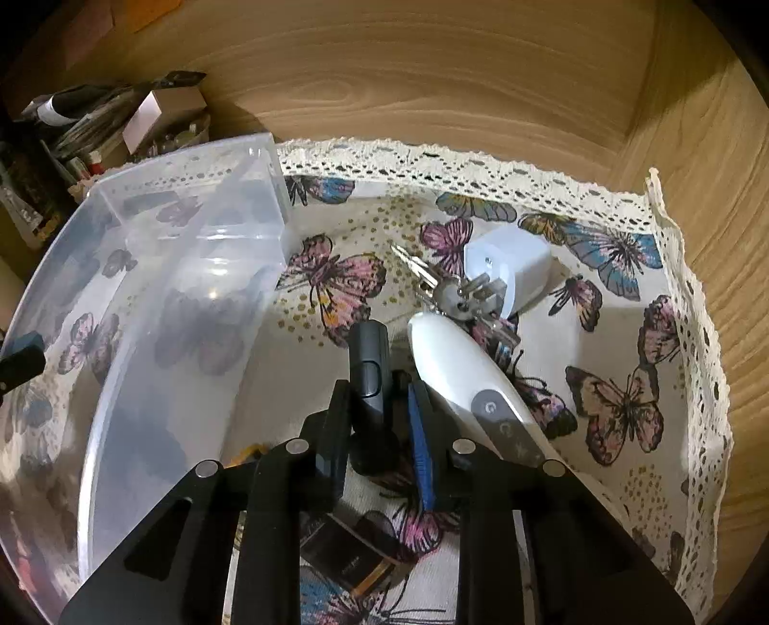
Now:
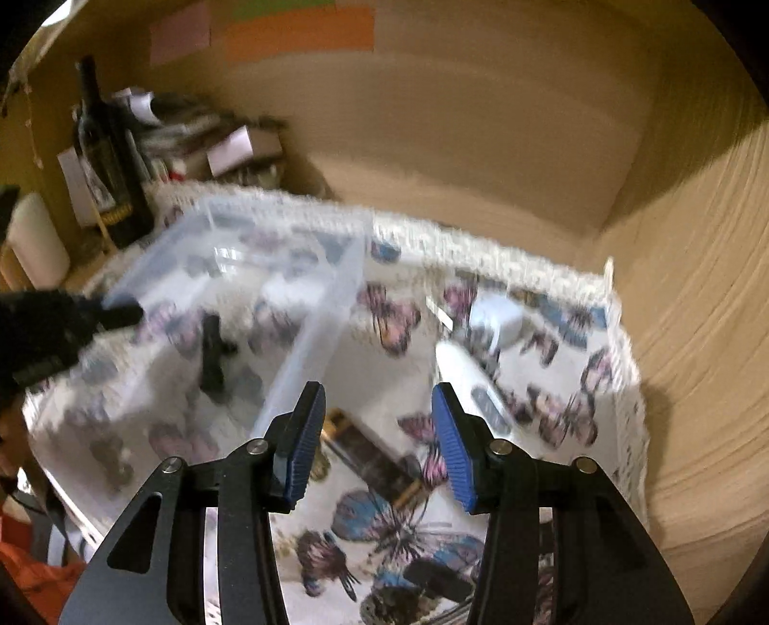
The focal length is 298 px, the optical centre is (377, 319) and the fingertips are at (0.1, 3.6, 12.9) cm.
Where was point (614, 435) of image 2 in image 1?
[684, 430]
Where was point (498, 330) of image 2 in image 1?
[512, 280]
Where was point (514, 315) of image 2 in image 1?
[535, 252]
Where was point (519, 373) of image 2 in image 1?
[552, 349]
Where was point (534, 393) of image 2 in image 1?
[577, 381]
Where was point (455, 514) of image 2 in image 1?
[449, 591]
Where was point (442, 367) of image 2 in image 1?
[422, 359]
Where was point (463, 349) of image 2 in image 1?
[455, 323]
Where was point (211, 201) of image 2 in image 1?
[102, 182]
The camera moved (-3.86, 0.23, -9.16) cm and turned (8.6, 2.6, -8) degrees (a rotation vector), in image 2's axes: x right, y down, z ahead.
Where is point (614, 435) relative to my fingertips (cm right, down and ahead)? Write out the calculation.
In image 1: (684, 430)
Lens distortion: too large to triangulate
Depth ~ 17.9 cm
Right of the camera ~ 20.4 cm
Down from the camera ~ 9.9 cm
From the fingertips = (right, down, depth) - fingertips = (20.4, 9.9, 17.9) - (0.1, 3.6, 12.9) = (20.3, 6.3, 5.0) cm
Between the fingers? no
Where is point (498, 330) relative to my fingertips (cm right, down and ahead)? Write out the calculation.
In image 1: (512, 280)
Lens distortion: too large to triangulate
Depth ~ 21.6 cm
Right of the camera ~ 9.3 cm
Down from the camera ~ 0.8 cm
From the fingertips = (right, down, depth) - fingertips = (9.3, 0.8, 21.6) - (0.1, 3.6, 12.9) = (9.2, -2.8, 8.7) cm
Between the fingers? no
